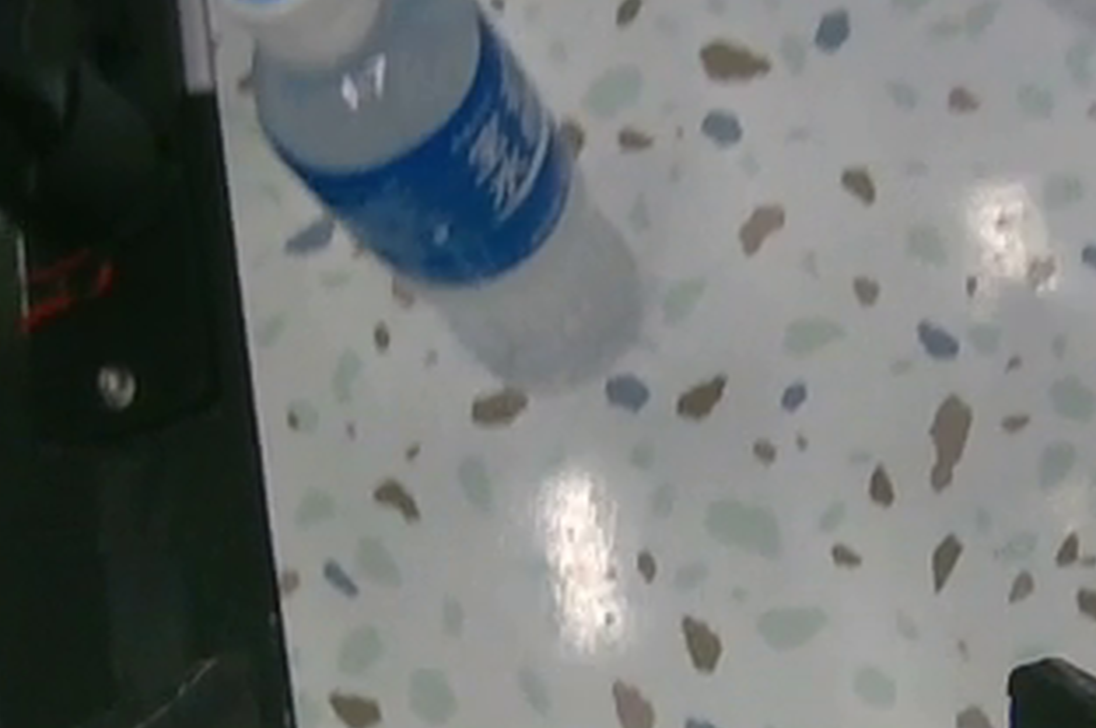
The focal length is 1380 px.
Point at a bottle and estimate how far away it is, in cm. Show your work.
Pixel: (400, 106)
Opposite edges: (329, 211), (520, 68)
Size in pixels = sqrt((520 - 329)^2 + (211 - 68)^2) = 239 px
Physical size ≈ 5.8 cm
Distance from the camera = focal length * physical size / size in pixels = 1380 * 5.8 / 239 = 33.5 cm
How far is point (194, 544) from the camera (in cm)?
48.8
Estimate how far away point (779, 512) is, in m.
0.447
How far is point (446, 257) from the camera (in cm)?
36.2
